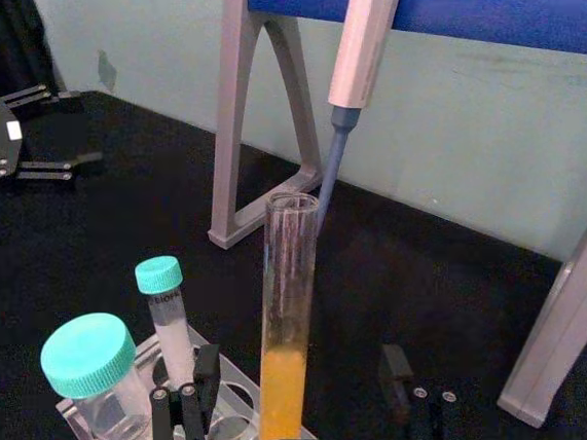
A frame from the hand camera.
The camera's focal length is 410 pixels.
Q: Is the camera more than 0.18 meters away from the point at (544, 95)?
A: Yep.
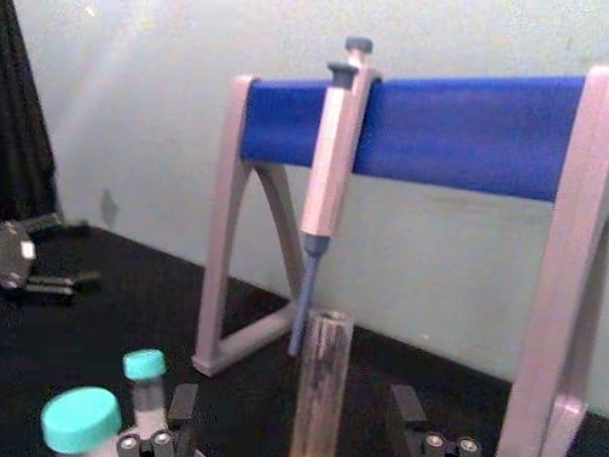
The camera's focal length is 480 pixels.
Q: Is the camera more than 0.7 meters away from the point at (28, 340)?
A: Nope.
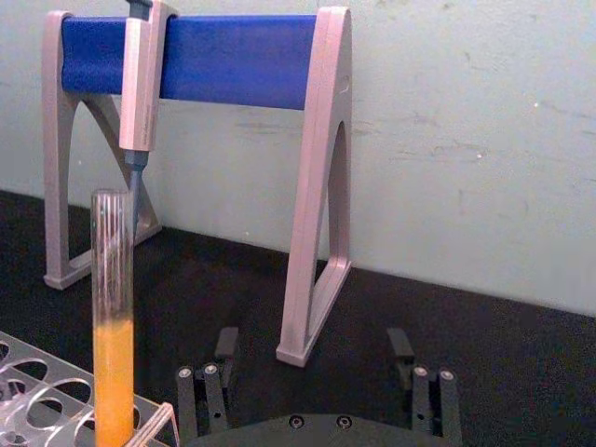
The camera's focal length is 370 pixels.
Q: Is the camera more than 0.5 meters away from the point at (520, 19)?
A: Nope.
